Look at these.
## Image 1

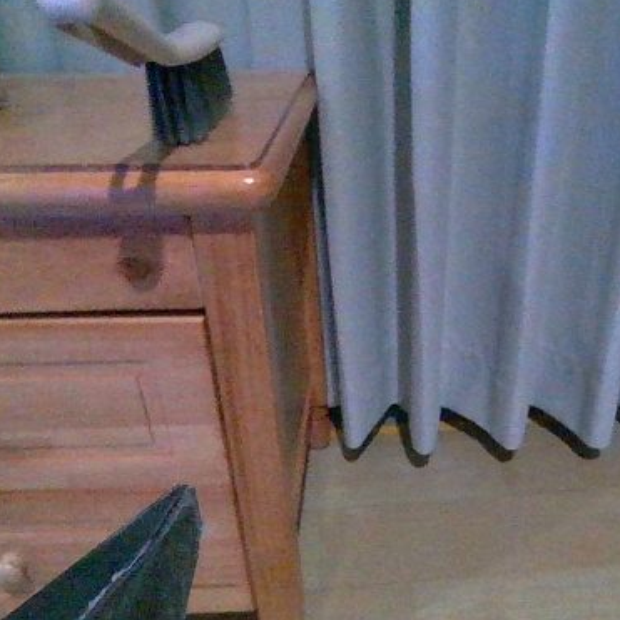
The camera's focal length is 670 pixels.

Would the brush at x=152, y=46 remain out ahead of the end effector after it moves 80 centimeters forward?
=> No
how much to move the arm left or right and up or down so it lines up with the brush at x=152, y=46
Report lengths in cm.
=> Left by 16.3 centimeters, up by 3.6 centimeters
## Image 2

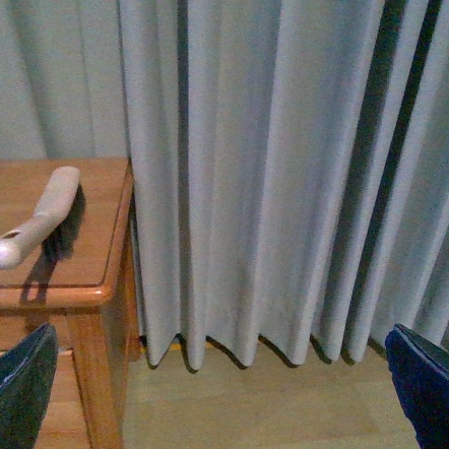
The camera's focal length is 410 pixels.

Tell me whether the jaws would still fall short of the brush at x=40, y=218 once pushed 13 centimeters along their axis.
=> Yes
